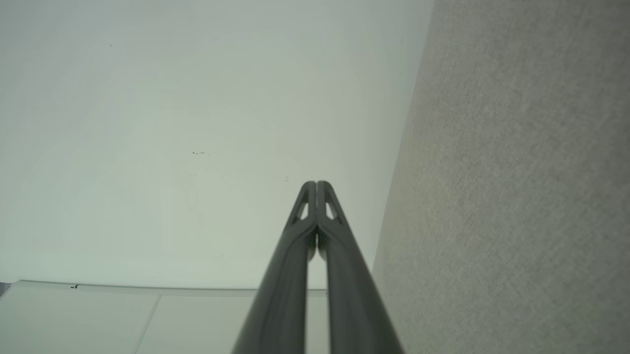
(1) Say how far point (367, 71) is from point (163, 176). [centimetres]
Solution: 66.6 cm
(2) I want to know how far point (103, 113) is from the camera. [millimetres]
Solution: 624 mm
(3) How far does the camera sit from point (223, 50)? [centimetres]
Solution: 53.3 cm
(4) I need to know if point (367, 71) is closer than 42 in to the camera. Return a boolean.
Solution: True
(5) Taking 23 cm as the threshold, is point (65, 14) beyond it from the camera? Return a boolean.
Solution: True
